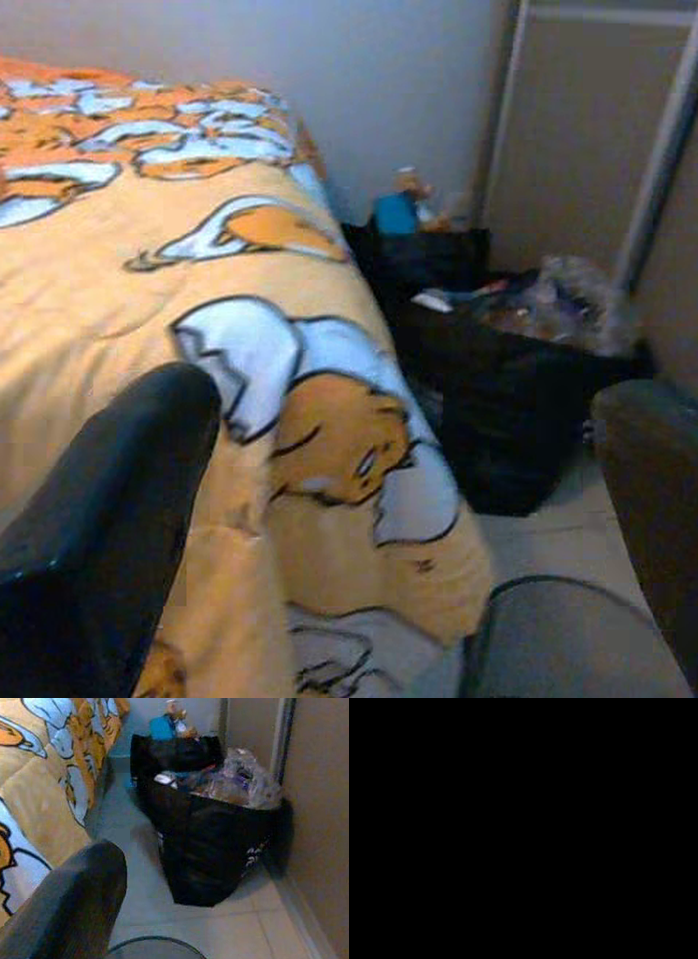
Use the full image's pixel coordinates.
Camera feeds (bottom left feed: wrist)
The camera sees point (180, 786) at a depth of 1151 millimetres.
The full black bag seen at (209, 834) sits 1028 millimetres from the camera.
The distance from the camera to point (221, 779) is 1094 millimetres.
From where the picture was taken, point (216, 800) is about 1004 millimetres away.
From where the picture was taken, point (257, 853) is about 1100 millimetres away.
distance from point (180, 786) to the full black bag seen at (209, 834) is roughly 213 millimetres
